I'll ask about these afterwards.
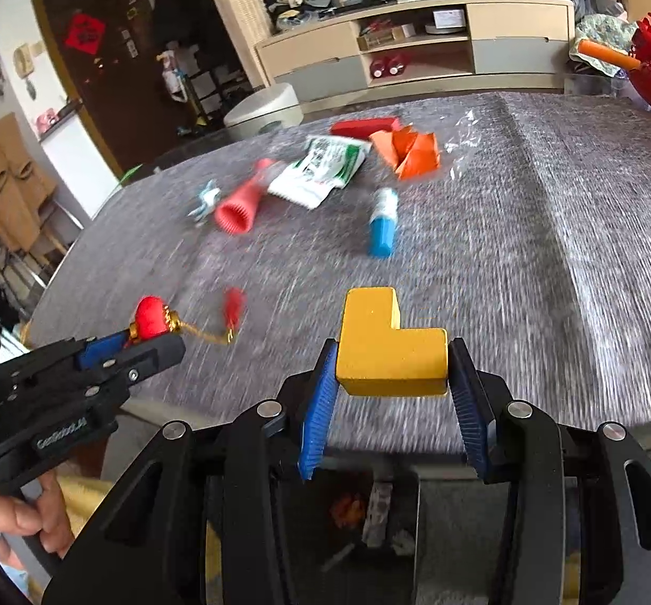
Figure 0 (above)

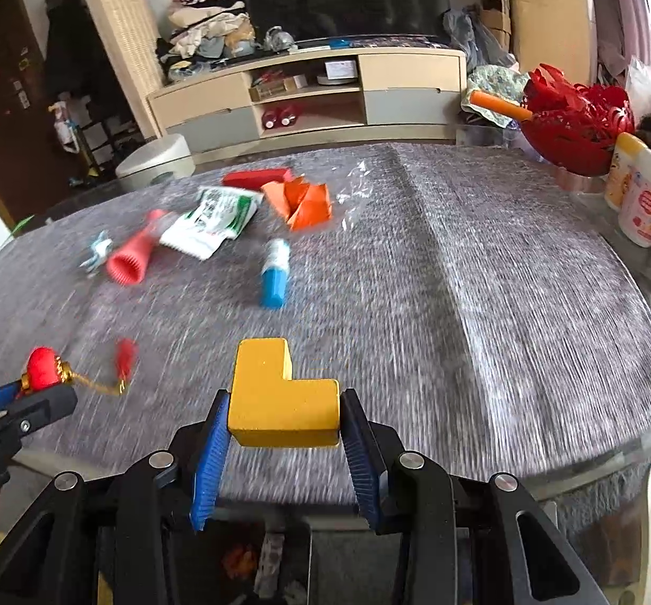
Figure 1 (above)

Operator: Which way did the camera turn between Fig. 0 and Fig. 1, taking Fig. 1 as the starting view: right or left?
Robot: left
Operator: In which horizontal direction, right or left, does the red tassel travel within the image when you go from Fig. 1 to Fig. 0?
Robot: right
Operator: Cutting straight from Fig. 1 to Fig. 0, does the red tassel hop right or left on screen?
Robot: right
